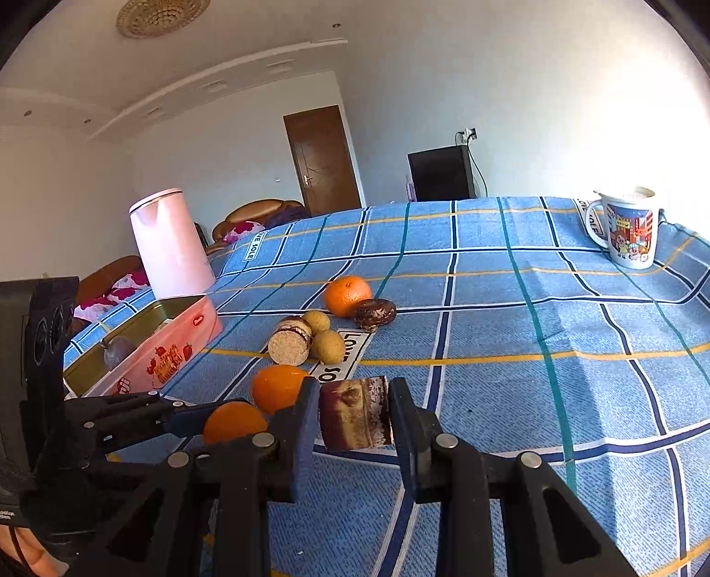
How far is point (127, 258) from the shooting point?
2718mm

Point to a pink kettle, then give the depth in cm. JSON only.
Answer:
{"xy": [169, 244], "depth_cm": 44.0}

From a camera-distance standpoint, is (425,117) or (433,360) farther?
(425,117)

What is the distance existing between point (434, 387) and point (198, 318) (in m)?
0.253

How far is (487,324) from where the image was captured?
0.213 metres

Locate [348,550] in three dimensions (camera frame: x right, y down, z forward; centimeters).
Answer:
(-0.2, 11.0, 8.3)

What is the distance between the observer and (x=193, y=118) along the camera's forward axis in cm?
335.2

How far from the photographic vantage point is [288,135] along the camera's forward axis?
3898mm

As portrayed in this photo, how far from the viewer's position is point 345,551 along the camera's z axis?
83 millimetres

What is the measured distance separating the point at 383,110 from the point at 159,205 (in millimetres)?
2878

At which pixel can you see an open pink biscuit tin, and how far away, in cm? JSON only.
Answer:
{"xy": [149, 354], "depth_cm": 21.7}

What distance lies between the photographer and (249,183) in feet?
13.035

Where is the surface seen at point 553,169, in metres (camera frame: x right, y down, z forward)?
(0.899, -0.563, 0.990)

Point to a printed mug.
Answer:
[627, 233]

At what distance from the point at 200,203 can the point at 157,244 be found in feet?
13.691

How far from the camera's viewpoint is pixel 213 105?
3.376 m

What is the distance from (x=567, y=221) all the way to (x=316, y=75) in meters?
4.741

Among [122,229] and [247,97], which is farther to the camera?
[247,97]

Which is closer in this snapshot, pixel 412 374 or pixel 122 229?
pixel 412 374

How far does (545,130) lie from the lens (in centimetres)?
93.3
